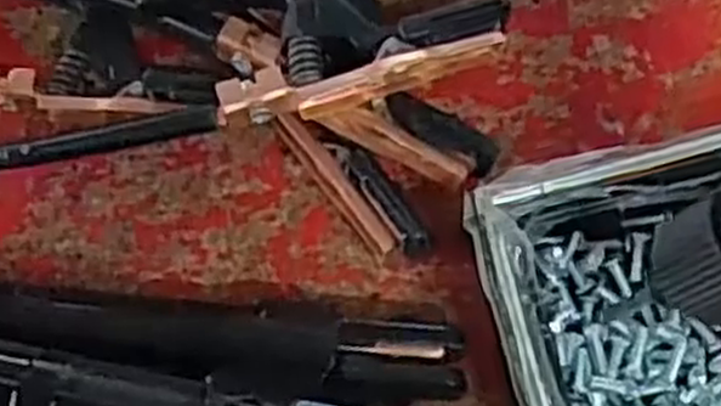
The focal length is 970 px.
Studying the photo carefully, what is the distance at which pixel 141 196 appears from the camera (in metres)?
0.347

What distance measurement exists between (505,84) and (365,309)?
98 millimetres

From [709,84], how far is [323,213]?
0.148 meters

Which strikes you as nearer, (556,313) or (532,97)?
(556,313)

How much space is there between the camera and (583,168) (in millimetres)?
305

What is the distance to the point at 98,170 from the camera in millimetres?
350

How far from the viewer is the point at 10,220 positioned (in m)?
0.348

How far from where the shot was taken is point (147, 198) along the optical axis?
346mm

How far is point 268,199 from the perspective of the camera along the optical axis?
345 millimetres

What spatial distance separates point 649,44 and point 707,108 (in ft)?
0.104

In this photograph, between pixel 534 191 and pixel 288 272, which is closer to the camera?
pixel 534 191

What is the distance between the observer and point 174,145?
0.351 meters

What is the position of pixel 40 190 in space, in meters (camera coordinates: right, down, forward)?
(-0.115, -0.005, 0.349)

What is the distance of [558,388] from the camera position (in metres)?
0.296

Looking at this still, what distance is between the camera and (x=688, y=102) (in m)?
0.351

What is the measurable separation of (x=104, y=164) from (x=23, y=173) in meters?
0.030

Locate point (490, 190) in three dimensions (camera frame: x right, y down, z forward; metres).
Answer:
(0.041, -0.004, 0.301)

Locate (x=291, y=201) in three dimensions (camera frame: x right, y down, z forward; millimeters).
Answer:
(-24, -1, 344)

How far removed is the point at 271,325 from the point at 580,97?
0.465 ft

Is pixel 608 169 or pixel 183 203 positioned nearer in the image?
pixel 608 169

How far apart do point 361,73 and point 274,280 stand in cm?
8.0
